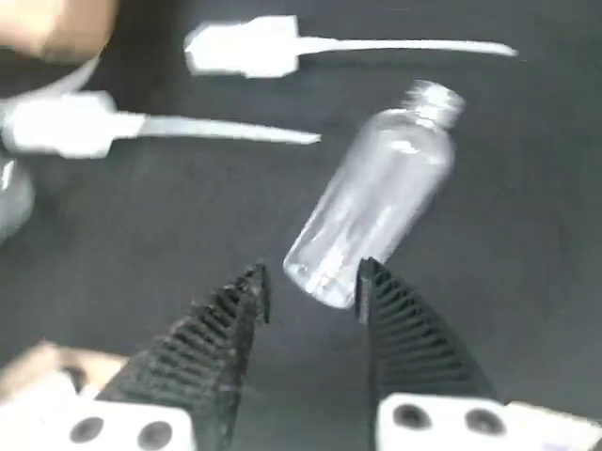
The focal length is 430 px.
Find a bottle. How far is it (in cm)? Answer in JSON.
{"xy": [396, 164], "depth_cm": 19.0}
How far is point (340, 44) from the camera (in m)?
0.205
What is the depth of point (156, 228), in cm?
22.6
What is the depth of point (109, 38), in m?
0.198
